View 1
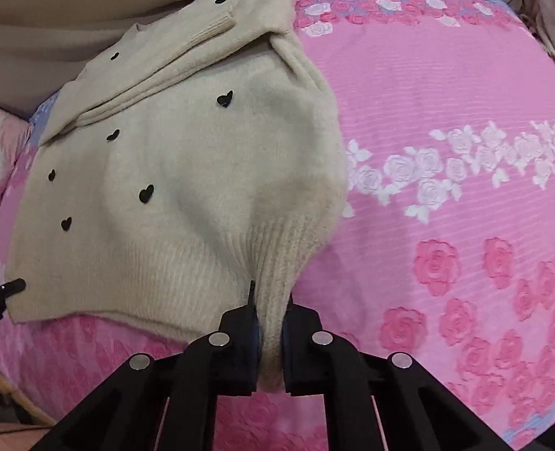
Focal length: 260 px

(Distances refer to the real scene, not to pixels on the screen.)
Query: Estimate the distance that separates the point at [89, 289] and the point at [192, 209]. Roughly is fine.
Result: I get 6 inches.
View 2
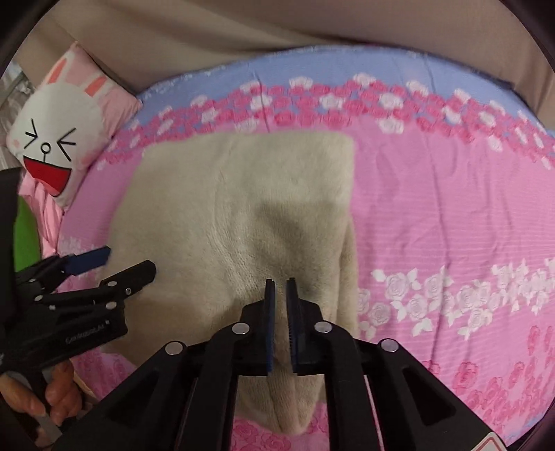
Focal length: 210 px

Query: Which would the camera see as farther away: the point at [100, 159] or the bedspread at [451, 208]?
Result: The point at [100, 159].
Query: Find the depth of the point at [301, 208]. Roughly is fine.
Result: Maybe 6 inches.
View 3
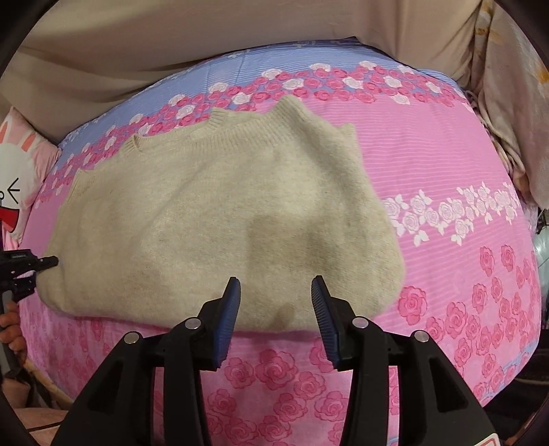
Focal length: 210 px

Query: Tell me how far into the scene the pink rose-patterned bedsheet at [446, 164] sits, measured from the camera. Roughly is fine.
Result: Its depth is about 9 inches.
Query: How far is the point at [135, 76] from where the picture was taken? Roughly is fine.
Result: 14 inches.
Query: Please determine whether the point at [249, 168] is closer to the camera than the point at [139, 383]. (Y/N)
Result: N.
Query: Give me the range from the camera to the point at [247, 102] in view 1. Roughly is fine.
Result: Around 9 inches.
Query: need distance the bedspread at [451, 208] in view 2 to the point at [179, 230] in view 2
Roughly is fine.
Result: Around 11 inches, point to point.
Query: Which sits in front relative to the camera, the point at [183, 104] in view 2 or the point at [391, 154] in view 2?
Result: The nearer one is the point at [391, 154] in view 2.
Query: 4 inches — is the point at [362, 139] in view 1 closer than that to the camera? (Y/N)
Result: N.
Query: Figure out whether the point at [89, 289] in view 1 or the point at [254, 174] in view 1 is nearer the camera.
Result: Looks like the point at [254, 174] in view 1.
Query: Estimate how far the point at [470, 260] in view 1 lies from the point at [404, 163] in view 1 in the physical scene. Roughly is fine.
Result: Around 4 inches.
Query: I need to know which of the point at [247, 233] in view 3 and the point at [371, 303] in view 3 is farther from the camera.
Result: The point at [247, 233] in view 3 is more distant.
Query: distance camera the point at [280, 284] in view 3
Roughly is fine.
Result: The camera is 7 inches from the point at [280, 284] in view 3.
